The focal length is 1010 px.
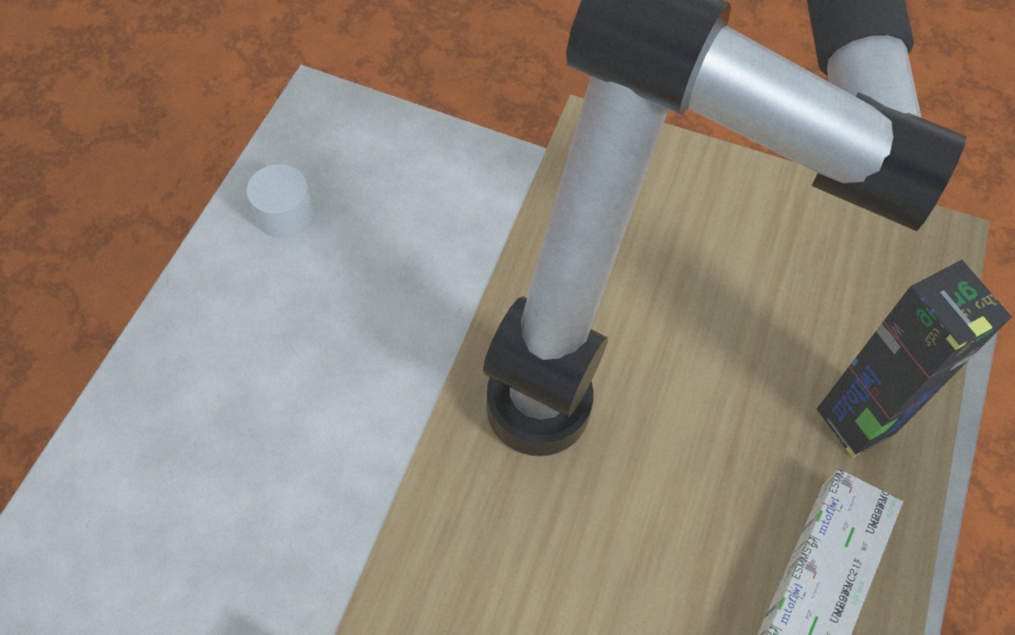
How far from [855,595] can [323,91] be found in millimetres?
597

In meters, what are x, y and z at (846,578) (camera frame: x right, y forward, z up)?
(0.224, 0.665, -0.172)

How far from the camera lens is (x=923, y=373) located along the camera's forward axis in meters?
0.62

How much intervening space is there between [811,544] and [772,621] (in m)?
0.06

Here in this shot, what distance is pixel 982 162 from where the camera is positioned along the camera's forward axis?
2.00m

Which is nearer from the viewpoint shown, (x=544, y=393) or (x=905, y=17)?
(x=905, y=17)

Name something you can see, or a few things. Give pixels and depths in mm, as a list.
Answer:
- cylinder [280, 201]: 796 mm

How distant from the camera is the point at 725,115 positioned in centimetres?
52.7

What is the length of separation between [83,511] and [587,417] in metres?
0.36

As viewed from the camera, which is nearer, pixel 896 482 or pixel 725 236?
pixel 896 482

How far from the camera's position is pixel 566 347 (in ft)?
2.10

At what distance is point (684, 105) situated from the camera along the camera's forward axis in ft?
1.68

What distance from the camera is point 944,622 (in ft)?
5.14

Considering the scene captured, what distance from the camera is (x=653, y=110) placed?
521 mm

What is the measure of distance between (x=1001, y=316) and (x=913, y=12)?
5.986ft

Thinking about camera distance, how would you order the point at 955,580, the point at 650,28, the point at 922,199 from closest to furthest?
the point at 650,28 → the point at 922,199 → the point at 955,580

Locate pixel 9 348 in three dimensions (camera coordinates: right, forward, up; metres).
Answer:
(-0.862, 1.740, -0.053)

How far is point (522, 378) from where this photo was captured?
0.66m
